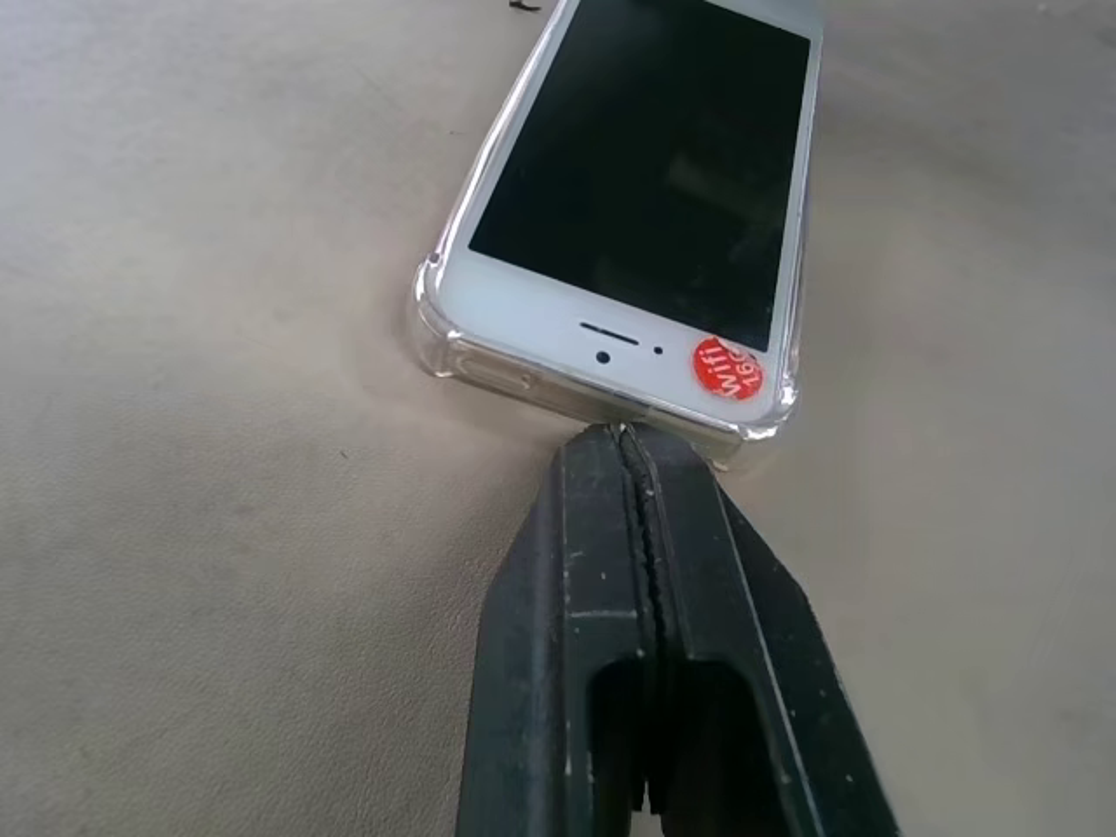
Query: Not the length, the width: how wide is the small red round sticker?
A: 0.5 inches
B: 0.9 inches
Result: A
Query: Report the depth value at the small red round sticker.
A: 4.2 inches
B: 6.4 inches
C: 15.1 inches
D: 9.8 inches
Result: A
